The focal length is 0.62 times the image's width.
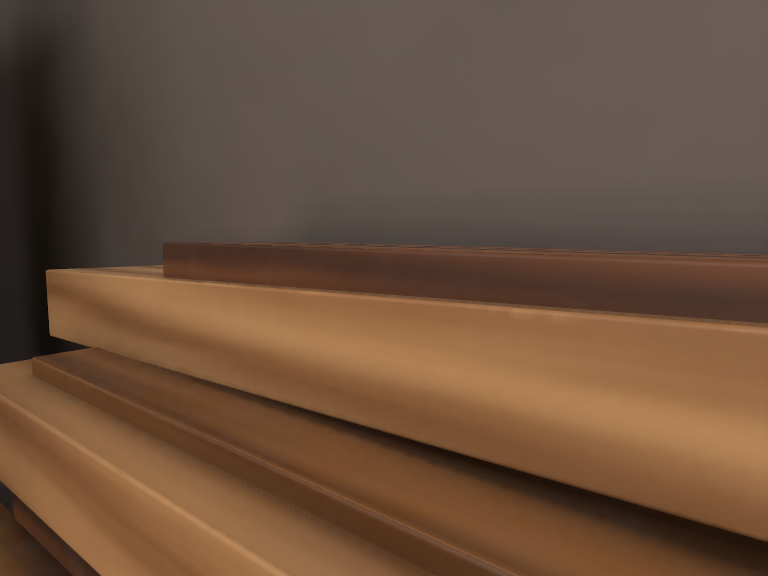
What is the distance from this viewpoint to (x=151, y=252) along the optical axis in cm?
56.0

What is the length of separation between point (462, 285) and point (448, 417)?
0.167 ft

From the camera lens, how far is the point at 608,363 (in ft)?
0.490

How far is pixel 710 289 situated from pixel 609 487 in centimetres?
6.8

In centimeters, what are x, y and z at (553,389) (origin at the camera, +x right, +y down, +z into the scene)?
(5.6, 3.4, 16.0)

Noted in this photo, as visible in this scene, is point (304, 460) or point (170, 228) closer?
point (304, 460)

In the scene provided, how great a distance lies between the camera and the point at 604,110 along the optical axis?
26.3 cm

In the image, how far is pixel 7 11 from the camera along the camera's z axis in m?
0.771

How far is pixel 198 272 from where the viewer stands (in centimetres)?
29.4

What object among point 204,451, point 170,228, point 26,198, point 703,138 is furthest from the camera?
point 26,198

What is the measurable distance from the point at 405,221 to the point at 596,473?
22.6 cm

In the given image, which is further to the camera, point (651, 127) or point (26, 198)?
point (26, 198)

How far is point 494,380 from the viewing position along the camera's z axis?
173mm

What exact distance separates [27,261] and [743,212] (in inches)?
37.46

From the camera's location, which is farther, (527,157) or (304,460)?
(527,157)

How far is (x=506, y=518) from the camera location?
15.5cm

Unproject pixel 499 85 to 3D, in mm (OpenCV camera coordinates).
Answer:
(71, -125, 297)

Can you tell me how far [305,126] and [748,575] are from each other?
378 millimetres

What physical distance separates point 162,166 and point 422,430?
46.8 cm

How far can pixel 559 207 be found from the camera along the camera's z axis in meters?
0.281

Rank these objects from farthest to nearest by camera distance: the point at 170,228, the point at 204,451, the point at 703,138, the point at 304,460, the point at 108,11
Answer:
the point at 108,11 > the point at 170,228 > the point at 703,138 > the point at 204,451 > the point at 304,460

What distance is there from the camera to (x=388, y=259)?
20.7cm

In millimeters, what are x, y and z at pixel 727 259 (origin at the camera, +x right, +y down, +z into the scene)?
(98, -8, 139)
